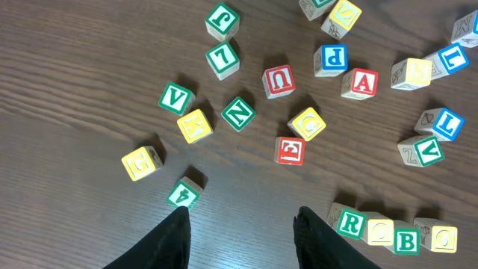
How far off are the gripper fingertips from the cube at (441, 122)? (Unit: inches) Use a full sentence.
The cube at (441, 122) sits 12.0 in from the gripper's fingertips.
Camera view: the wooden block at (142, 161) left or right of the gripper? Use a full sentence.
To grasp the wooden block at (142, 161), the jaws have to slide left.
Need depth of the red-edged block at (289, 146) from the camera. (Unit: inches) Use a full sentence.
In camera coordinates, the red-edged block at (289, 146) has a depth of 10.9 in.
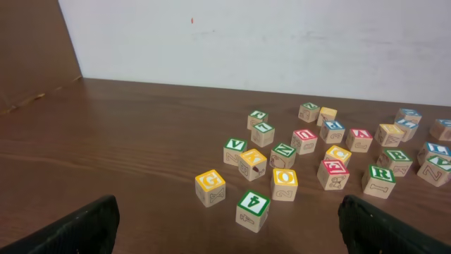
How far off are the gripper fingertips from the wooden block at (210, 183)? (Unit: inches) Use a full sentence.
The wooden block at (210, 183) sits 7.7 in from the gripper's fingertips.
Camera view: the cube at (378, 180) left or right of the gripper? Use a full sentence.
To grasp the cube at (378, 180), the jaws have to slide right.
Need depth of the cube at (378, 180) from the camera. (Unit: inches) Use a full sentence.
In camera coordinates, the cube at (378, 180) has a depth of 11.8 in.
